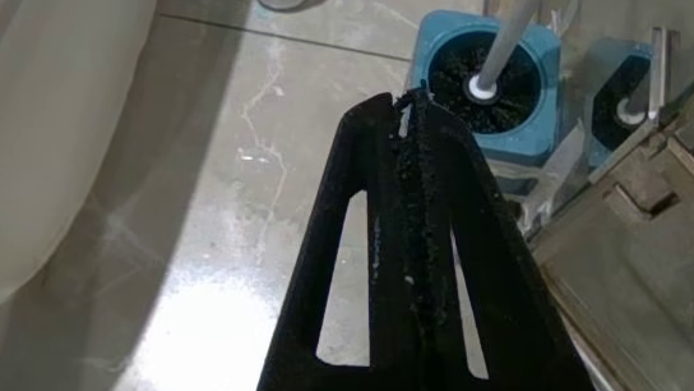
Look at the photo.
larger camera distance the surface at (287,215) or the brush holder seen at (487,83): surface at (287,215)
true distance the brush holder seen at (487,83) to the surface at (615,58) (centimetres): 11
the surface at (615,58) camera depth (centimetres): 48
nearest to cam (the surface at (86,340)|the surface at (27,36)): surface at (27,36)
camera-nearest of the surface at (494,100) and the surface at (200,180): surface at (494,100)
est. distance the surface at (200,180) to the surface at (86,340) (centimetres): 16
camera depth of the surface at (3,17) (centimetres): 41
